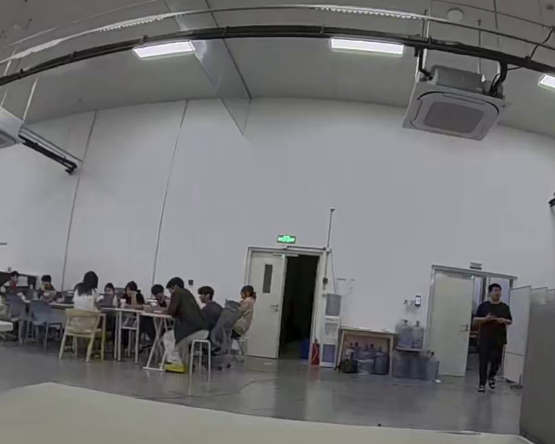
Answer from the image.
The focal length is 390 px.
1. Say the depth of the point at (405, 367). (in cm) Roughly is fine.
about 597 cm
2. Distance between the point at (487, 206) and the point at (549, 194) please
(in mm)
about 1566 mm
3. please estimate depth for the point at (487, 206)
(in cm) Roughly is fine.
about 727 cm
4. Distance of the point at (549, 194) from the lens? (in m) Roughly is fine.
about 7.12 m
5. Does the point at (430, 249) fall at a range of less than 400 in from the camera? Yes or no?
yes
